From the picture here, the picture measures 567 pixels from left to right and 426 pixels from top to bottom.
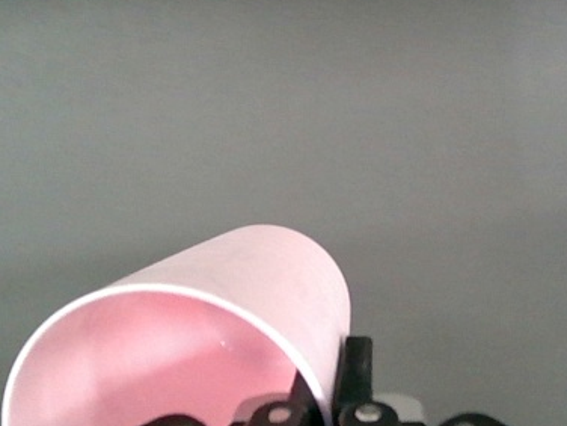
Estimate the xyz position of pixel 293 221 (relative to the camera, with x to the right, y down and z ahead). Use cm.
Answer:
(0.9, 0.6, 48.5)

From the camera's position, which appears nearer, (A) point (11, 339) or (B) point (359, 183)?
(B) point (359, 183)

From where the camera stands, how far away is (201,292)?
0.139m

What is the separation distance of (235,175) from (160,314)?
0.291 meters

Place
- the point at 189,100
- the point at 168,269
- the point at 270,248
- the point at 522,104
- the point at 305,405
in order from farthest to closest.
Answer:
1. the point at 189,100
2. the point at 522,104
3. the point at 270,248
4. the point at 168,269
5. the point at 305,405

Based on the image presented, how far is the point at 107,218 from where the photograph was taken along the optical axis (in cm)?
51.0

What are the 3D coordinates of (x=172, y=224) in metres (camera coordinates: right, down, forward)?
(-0.090, 0.009, 0.503)

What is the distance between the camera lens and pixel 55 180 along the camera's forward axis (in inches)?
20.13

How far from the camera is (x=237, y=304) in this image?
137 mm

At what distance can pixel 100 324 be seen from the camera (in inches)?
7.14

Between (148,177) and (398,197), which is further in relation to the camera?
(148,177)

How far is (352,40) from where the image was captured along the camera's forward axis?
0.448m

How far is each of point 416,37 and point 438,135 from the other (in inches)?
3.11

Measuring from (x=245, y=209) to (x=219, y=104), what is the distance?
0.285 feet

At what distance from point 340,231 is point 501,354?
17.1 cm

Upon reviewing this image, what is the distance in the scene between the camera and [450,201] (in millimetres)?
461

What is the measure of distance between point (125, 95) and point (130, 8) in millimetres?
69

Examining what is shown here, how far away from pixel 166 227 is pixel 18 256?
0.131 meters

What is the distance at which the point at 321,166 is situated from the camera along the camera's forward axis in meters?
0.472

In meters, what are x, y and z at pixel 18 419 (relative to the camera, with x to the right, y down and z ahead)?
(-0.062, 0.048, 0.150)

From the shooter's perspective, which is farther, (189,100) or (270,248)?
(189,100)

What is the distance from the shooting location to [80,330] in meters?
0.172

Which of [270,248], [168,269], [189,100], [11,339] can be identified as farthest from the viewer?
[11,339]
